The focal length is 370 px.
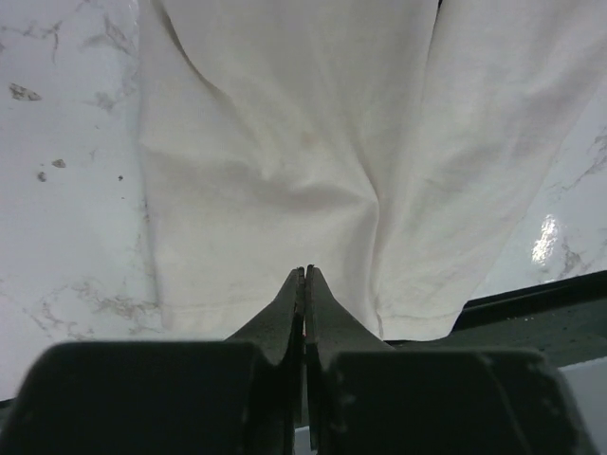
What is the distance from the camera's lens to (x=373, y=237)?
8.63 inches

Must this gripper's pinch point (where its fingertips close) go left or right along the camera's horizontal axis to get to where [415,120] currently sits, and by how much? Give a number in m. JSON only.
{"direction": "right", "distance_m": 0.057}

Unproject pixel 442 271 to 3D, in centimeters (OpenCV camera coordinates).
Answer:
(9.3, 3.0, 25.9)

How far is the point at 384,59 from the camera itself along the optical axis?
0.170 metres

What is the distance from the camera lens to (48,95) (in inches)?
6.20

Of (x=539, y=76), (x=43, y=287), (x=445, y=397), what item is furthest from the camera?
(x=43, y=287)

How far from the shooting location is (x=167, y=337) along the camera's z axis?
0.273m

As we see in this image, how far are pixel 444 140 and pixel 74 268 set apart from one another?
0.226 m

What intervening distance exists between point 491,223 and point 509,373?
241 millimetres

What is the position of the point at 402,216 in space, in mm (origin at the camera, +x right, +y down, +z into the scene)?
(57, -8, 227)

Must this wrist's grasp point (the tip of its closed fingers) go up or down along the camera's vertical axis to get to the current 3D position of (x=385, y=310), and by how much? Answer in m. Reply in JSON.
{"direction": "down", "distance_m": 0.040}

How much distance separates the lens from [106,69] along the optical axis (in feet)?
0.508

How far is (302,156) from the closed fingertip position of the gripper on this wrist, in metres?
0.073

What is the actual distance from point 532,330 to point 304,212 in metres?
0.269

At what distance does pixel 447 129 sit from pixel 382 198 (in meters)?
0.051

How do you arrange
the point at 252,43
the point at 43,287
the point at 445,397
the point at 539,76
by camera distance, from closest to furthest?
1. the point at 445,397
2. the point at 252,43
3. the point at 539,76
4. the point at 43,287

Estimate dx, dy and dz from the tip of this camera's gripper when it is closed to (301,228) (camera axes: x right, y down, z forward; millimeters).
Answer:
(-3, -19, 77)

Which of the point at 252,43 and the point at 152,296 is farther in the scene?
the point at 152,296

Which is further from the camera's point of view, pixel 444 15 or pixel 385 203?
pixel 385 203

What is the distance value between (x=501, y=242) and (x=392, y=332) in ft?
0.334

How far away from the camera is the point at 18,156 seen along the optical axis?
6.77 inches

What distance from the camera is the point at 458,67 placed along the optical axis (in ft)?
0.583

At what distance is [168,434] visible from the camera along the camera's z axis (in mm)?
29

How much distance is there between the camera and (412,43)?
0.167 metres

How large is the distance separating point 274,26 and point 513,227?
203 mm

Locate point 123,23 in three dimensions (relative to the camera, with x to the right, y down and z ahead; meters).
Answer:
(-0.073, -0.081, 0.145)

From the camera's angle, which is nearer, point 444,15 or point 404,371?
point 404,371
